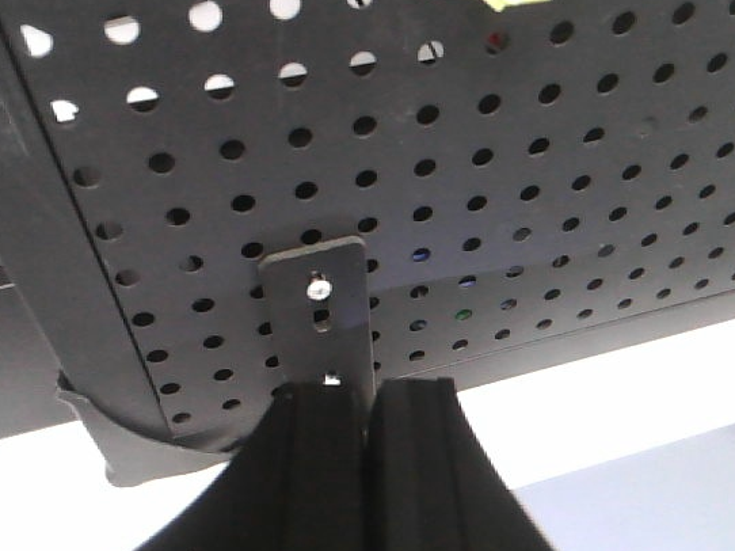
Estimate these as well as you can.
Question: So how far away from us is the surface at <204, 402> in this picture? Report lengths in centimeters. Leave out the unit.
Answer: 21.5

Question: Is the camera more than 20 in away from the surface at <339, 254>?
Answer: No

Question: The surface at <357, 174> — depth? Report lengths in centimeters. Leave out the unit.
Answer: 17.0

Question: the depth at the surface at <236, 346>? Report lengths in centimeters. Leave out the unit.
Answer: 20.1

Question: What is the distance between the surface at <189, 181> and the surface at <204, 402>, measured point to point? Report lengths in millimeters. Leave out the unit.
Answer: 86

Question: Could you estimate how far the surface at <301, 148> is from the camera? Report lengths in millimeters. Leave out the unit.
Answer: 160

